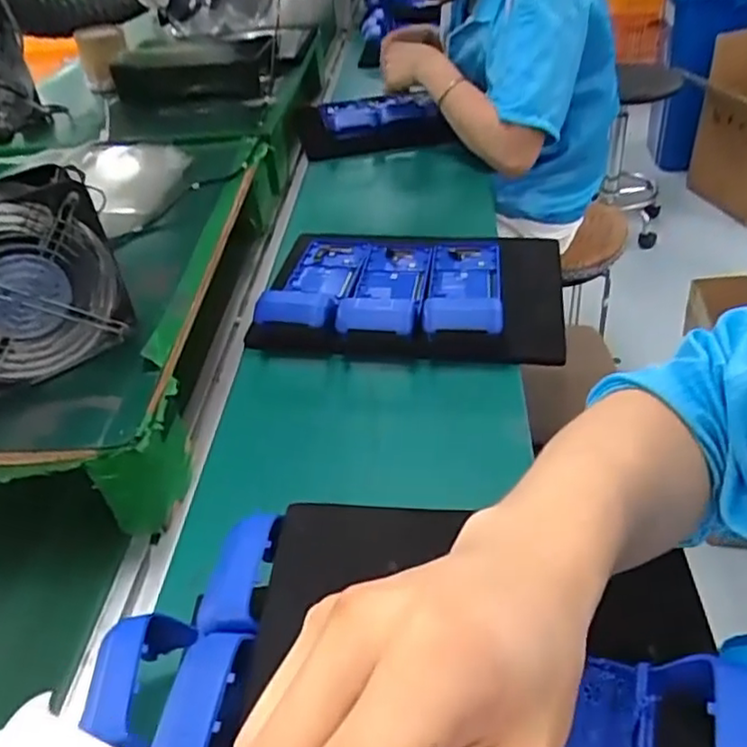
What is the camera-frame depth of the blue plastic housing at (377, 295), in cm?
76.5
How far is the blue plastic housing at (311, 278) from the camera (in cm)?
78.5
